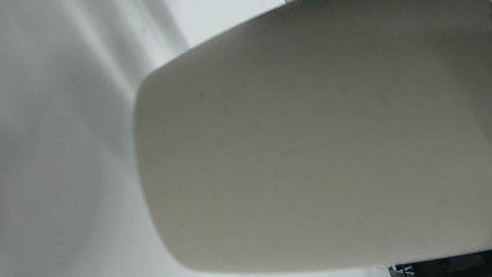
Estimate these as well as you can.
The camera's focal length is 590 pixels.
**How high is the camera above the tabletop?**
About 10.0 centimeters

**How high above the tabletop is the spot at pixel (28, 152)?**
About 0.0 centimeters

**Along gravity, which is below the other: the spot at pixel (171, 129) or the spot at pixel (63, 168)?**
The spot at pixel (63, 168)

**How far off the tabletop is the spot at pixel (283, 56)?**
About 7.8 centimeters

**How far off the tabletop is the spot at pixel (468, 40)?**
About 11.4 centimeters

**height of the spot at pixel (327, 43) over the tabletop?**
About 8.8 centimeters

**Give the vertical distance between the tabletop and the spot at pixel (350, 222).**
About 8.3 centimeters

